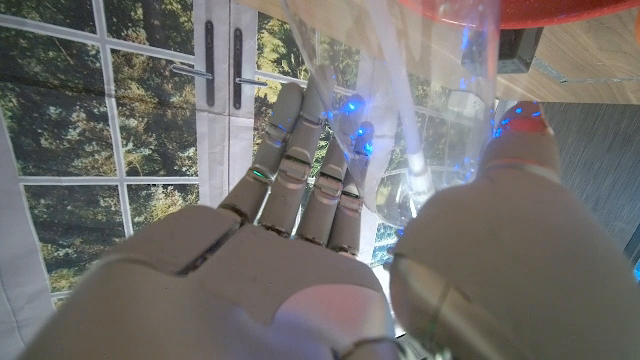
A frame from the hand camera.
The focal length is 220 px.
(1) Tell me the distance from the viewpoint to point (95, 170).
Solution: 37.4 cm.
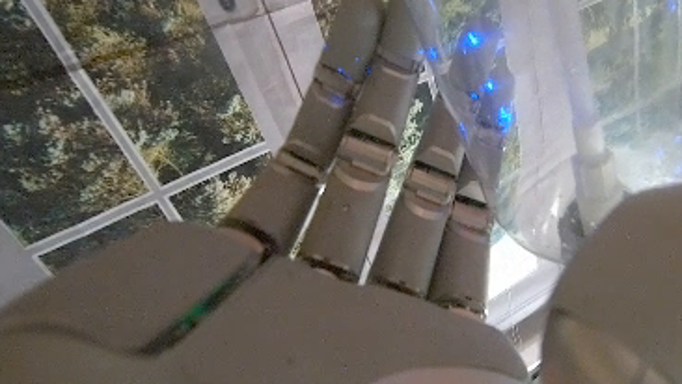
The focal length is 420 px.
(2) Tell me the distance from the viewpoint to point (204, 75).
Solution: 47.2 cm.
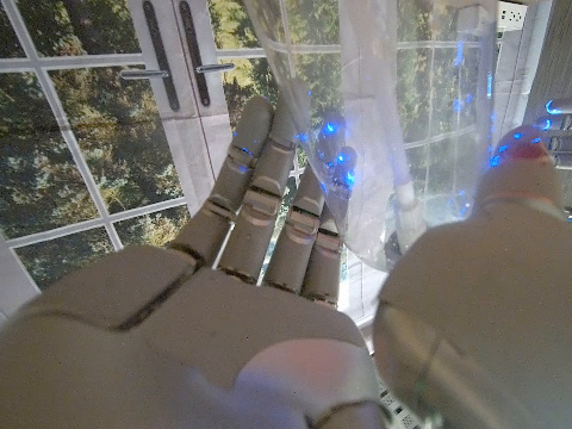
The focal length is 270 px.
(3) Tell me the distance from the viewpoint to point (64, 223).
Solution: 43.4 cm.
